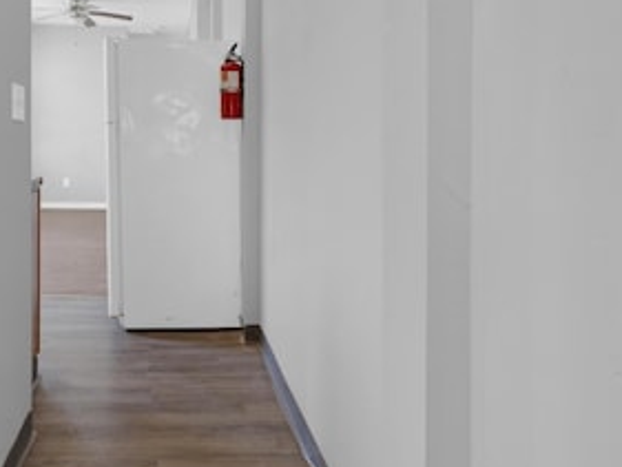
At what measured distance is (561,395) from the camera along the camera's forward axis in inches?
34.1

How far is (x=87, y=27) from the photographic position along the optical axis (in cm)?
784

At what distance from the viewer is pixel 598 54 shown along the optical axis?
2.45 feet

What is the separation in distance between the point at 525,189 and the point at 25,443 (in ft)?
6.17

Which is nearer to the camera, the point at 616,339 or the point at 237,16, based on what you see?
the point at 616,339

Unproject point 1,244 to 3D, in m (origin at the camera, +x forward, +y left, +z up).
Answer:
(1.64, 0.96, -0.04)

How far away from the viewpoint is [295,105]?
2.31 m

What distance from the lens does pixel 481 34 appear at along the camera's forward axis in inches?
37.9

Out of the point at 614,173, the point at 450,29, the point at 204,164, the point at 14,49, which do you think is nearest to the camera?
the point at 614,173

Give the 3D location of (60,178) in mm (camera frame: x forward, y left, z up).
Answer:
(8602, 4045, 885)

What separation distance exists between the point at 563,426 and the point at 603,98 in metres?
0.42

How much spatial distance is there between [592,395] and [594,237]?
0.19 m

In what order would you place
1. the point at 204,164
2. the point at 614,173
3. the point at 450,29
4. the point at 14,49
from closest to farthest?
the point at 614,173
the point at 450,29
the point at 14,49
the point at 204,164

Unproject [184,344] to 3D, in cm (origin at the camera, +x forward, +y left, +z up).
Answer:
(322, 73, -60)

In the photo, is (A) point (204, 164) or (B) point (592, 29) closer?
(B) point (592, 29)

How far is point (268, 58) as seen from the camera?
9.27 ft

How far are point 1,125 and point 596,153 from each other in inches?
60.4

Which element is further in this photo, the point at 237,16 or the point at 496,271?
the point at 237,16

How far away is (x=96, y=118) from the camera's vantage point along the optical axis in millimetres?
8629

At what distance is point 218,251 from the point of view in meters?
3.36

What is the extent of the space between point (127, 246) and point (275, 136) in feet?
3.86

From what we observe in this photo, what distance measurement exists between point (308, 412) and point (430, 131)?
4.82ft

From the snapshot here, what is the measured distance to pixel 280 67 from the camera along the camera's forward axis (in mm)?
2570
